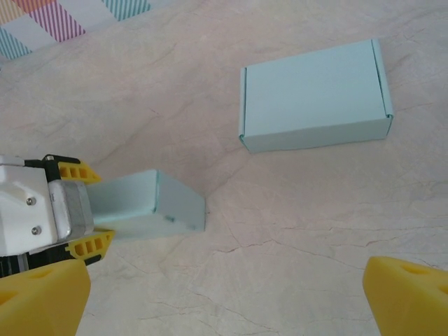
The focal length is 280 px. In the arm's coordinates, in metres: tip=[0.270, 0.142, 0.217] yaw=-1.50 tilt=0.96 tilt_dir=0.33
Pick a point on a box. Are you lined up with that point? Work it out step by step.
Box: pixel (150, 203)
Spot straight below the gripper: (298, 291)
Offset right in the picture ≈ -0.105 m
Offset up in the picture ≈ 0.071 m
Picture right, in the arm's axes = (cos(yaw), sin(yaw)) = (cos(-1.50), sin(-1.50)) = (0.071, -0.997)
Picture up, in the arm's axes = (-sin(yaw), cos(yaw)) = (0.997, 0.071)
Move = offset right * picture right + offset up * picture up = -0.105 * (0.071, -0.997) + 0.071 * (0.997, 0.071) = (0.063, 0.110) m
New position = tip + move = (0.270, 0.142) + (0.063, 0.110) = (0.333, 0.252) m
Length of the move = sqrt(0.063^2 + 0.110^2) = 0.127 m
Lined up (within 0.02 m)? 0.127 >= 0.02, so no
